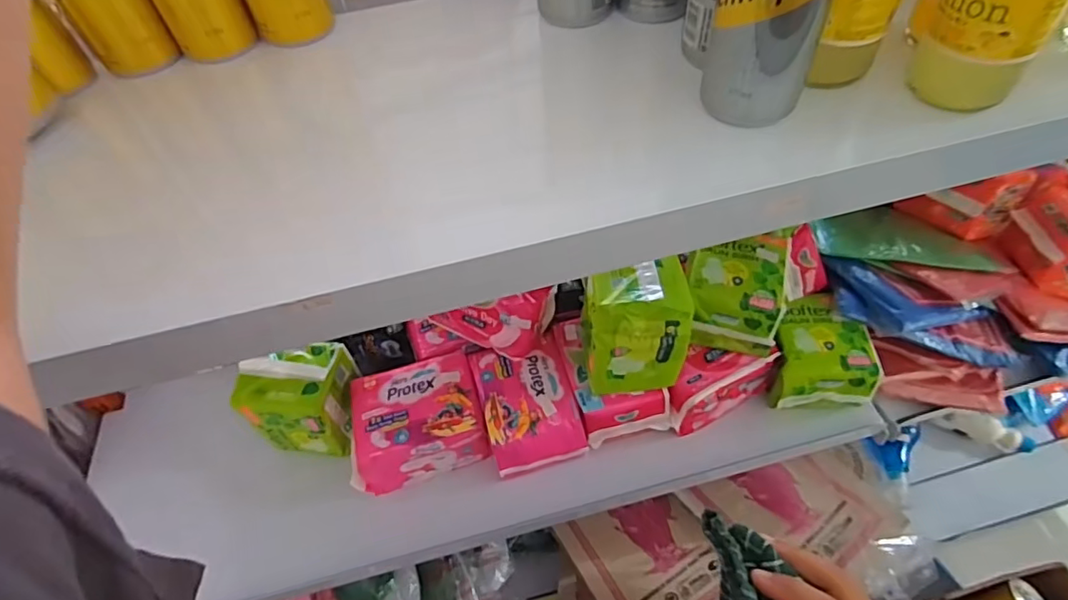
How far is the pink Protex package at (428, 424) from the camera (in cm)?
58.4
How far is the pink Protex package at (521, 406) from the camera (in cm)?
57.9
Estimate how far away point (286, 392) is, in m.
0.546
